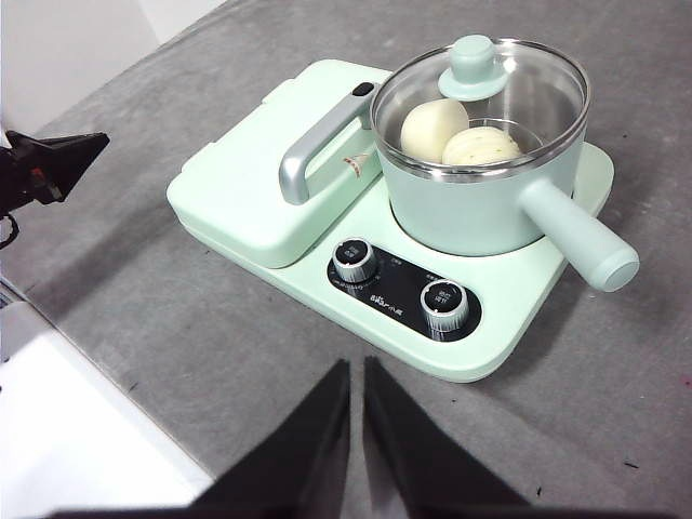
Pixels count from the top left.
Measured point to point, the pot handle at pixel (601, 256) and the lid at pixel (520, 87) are one hundred seventy-three millimetres apart.
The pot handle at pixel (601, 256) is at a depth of two hundred eighty-four millimetres.
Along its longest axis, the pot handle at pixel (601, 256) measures eighty-six millimetres.
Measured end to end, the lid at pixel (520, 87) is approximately one hundred fifty-four millimetres.
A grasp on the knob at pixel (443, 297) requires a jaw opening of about thirty-one millimetres.
